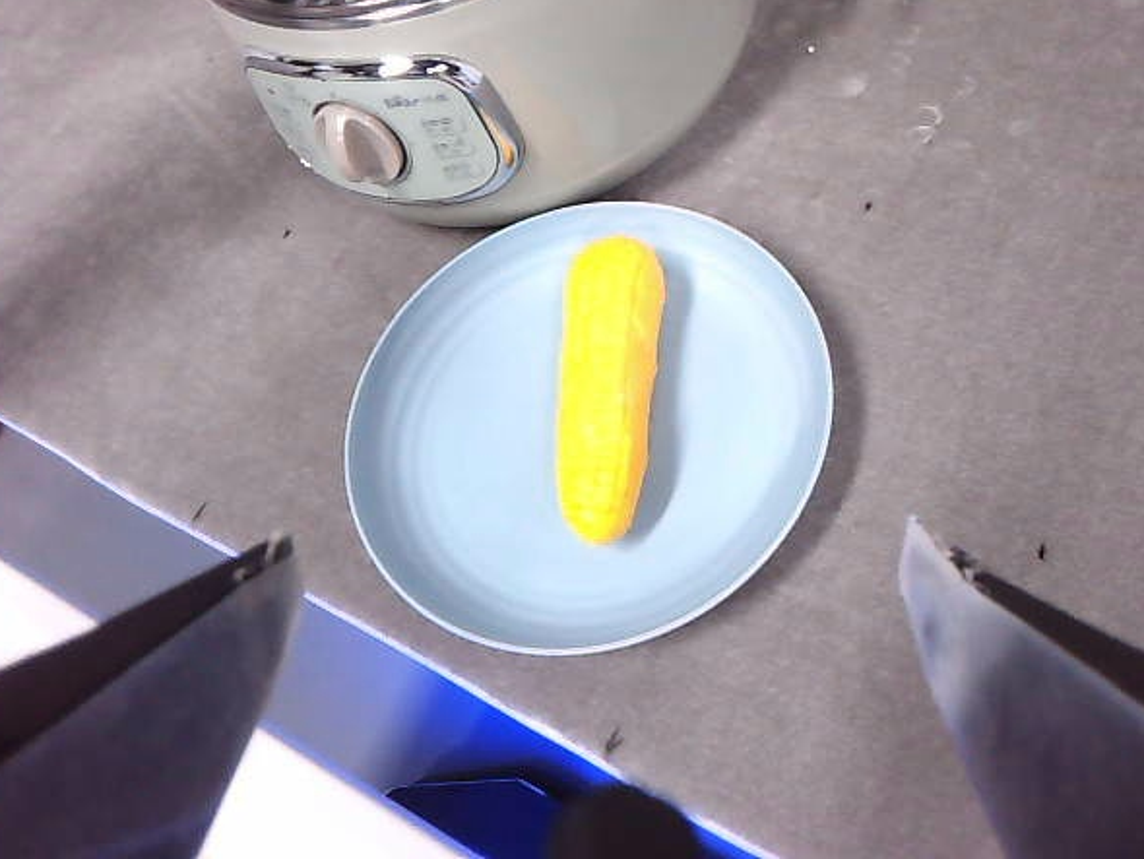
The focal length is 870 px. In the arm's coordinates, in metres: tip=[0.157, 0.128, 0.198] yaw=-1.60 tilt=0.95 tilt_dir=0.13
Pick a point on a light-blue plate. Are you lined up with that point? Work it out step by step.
Light-blue plate: at (441, 433)
Spot straight below the gripper: (730, 768)
Offset right in the picture ≈ -0.117 m
Offset up in the picture ≈ 0.139 m
Picture right, in the arm's axes = (cos(yaw), sin(yaw)) = (cos(-1.60), sin(-1.60)) = (-0.029, -1.000)
Picture up, in the arm's axes = (-sin(yaw), cos(yaw)) = (1.000, -0.029)
Move = offset right × picture right + offset up × picture up = -0.117 × (-0.029, -1.000) + 0.139 × (1.000, -0.029) = (0.142, 0.113) m
New position = tip + move = (0.157, 0.128) + (0.142, 0.113) = (0.299, 0.241) m
Length of the move = √(0.142² + 0.113²) = 0.181 m
Lined up (within 0.02 m)? 0.181 ≥ 0.02, so no
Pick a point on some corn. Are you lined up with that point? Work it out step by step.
Corn: at (613, 384)
Spot straight below the gripper: (730, 768)
Offset right in the picture ≈ -0.032 m
Offset up in the picture ≈ 0.132 m
Picture right, in the arm's axes = (cos(yaw), sin(yaw)) = (cos(-1.60), sin(-1.60)) = (-0.029, -1.000)
Picture up, in the arm's axes = (-sin(yaw), cos(yaw)) = (1.000, -0.029)
Move = offset right × picture right + offset up × picture up = -0.032 × (-0.029, -1.000) + 0.132 × (1.000, -0.029) = (0.133, 0.028) m
New position = tip + move = (0.157, 0.128) + (0.133, 0.028) = (0.290, 0.156) m
Length of the move = √(0.133² + 0.028²) = 0.136 m
Lined up (within 0.02 m)? 0.136 ≥ 0.02, so no
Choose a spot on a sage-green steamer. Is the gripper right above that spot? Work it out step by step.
Sage-green steamer: at (613, 64)
Spot straight below the gripper: (730, 768)
Offset right in the picture ≈ -0.020 m
Offset up in the picture ≈ 0.252 m
Picture right, in the arm's axes = (cos(yaw), sin(yaw)) = (cos(-1.60), sin(-1.60)) = (-0.029, -1.000)
Picture up, in the arm's axes = (-sin(yaw), cos(yaw)) = (1.000, -0.029)
Move = offset right × picture right + offset up × picture up = -0.020 × (-0.029, -1.000) + 0.252 × (1.000, -0.029) = (0.253, 0.013) m
New position = tip + move = (0.157, 0.128) + (0.253, 0.013) = (0.410, 0.141) m
Length of the move = √(0.253² + 0.013²) = 0.253 m
Lined up (within 0.02 m)? 0.253 ≥ 0.02, so no
